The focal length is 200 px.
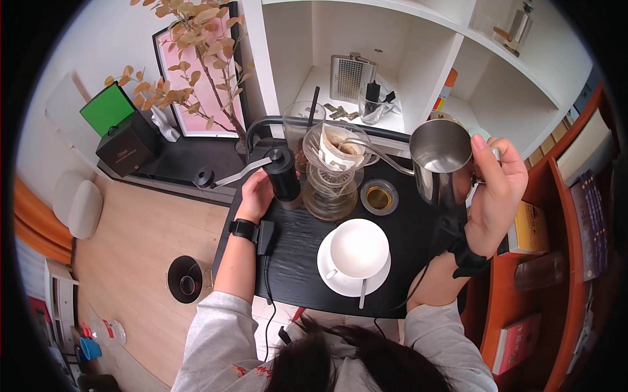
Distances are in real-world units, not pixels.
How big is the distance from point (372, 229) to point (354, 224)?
0.104ft

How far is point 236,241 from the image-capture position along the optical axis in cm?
35.0

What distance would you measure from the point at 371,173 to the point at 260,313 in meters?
0.96

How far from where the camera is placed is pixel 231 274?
322mm

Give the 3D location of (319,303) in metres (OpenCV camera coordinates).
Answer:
(-0.005, 0.189, 0.355)

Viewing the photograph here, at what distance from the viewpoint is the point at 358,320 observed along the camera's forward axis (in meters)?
0.46

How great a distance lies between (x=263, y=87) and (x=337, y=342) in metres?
0.63

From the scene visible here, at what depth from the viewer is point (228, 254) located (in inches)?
13.34

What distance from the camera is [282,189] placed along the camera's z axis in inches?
14.76

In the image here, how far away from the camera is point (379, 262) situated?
0.32 meters

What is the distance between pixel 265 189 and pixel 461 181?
350 mm

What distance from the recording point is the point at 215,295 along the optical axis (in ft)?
0.97

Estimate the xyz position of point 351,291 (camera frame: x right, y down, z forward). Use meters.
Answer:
(0.058, 0.164, 0.355)

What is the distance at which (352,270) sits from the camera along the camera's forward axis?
12.32 inches

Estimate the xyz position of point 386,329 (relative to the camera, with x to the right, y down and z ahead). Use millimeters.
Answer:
(159, 303, 404)

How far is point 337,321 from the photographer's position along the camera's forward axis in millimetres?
482
